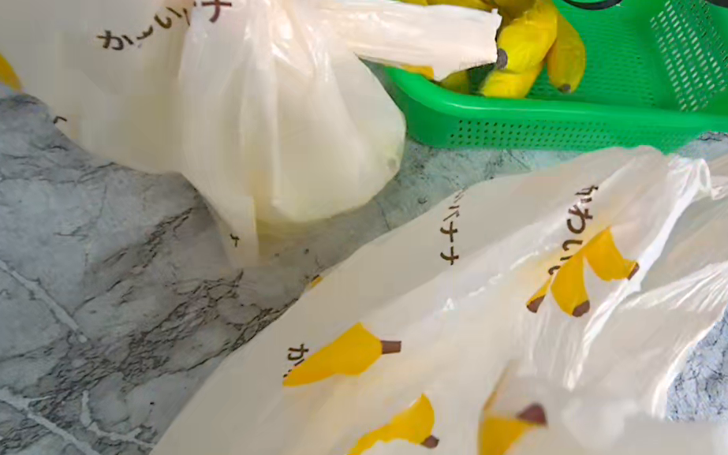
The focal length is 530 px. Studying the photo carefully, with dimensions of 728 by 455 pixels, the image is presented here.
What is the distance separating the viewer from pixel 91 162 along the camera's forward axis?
0.416 meters

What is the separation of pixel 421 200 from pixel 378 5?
18.4cm

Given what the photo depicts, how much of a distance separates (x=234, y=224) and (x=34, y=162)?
16.6cm

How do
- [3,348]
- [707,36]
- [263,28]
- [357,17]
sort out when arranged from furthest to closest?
[707,36]
[3,348]
[357,17]
[263,28]

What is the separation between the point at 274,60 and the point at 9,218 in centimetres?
22.7

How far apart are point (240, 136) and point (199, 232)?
0.505 feet

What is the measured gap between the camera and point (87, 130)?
273 millimetres

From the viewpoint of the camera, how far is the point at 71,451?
1.124 feet

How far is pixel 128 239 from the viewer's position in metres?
0.397

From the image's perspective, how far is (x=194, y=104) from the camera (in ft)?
0.843

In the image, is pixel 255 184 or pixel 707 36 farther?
pixel 707 36

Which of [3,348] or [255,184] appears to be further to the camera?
[3,348]

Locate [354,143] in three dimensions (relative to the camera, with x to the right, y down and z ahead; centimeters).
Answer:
(-0.1, -4.0, 29.4)

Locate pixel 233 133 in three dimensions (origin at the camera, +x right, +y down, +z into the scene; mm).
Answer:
(-52, -37, 265)

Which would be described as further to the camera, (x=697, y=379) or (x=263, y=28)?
(x=697, y=379)

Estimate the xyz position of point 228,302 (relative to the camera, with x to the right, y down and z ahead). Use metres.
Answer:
(-0.082, 0.048, 0.386)

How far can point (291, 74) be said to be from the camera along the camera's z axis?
25.8 centimetres

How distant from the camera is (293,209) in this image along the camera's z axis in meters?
0.302

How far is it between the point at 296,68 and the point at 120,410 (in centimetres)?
21.9

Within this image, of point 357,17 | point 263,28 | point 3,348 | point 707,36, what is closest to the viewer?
point 263,28

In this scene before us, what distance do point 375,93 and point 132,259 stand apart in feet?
0.636

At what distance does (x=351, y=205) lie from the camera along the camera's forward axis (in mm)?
311

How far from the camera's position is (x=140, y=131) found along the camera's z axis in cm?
26.9
